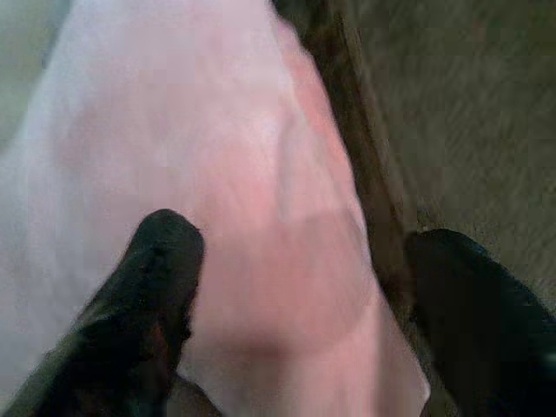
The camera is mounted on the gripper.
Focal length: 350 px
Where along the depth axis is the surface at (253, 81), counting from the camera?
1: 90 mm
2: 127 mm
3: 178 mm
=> 2: 127 mm
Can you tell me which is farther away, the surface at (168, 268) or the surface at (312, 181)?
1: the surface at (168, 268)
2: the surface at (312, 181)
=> 2: the surface at (312, 181)
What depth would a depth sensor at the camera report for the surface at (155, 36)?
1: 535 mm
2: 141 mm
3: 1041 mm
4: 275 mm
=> 2: 141 mm
